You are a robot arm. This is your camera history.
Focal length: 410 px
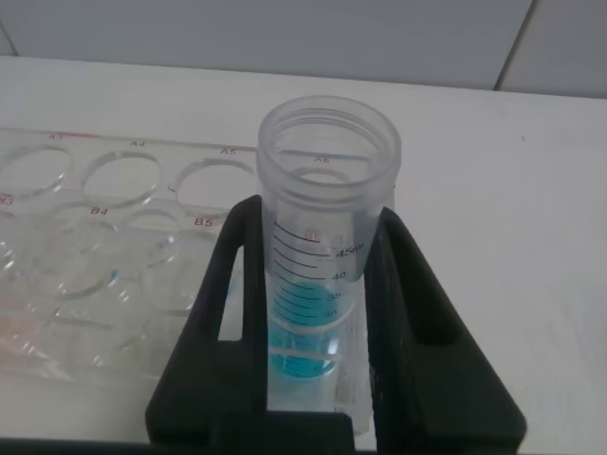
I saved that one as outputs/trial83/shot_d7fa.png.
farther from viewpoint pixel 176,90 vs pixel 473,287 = Pixel 176,90.
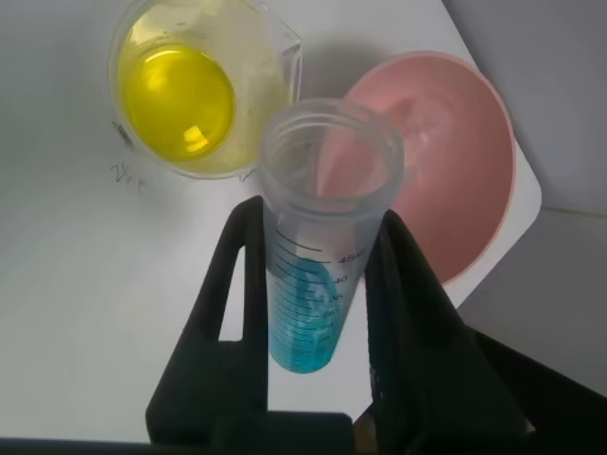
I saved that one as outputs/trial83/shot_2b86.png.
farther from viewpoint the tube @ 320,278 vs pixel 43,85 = Pixel 43,85.
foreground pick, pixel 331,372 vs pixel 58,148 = Pixel 58,148.
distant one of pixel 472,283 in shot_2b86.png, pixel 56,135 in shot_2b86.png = Pixel 472,283 in shot_2b86.png.
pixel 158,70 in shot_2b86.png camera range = 25.0cm.
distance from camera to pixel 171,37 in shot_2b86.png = 25.1cm.
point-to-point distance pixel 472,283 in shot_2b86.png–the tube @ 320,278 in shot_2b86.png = 32.3cm.
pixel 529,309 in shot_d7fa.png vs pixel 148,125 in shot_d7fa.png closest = Pixel 529,309 in shot_d7fa.png.
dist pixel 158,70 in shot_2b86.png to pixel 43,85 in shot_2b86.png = 6.6cm.
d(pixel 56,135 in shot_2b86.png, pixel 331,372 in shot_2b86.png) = 27.2cm.
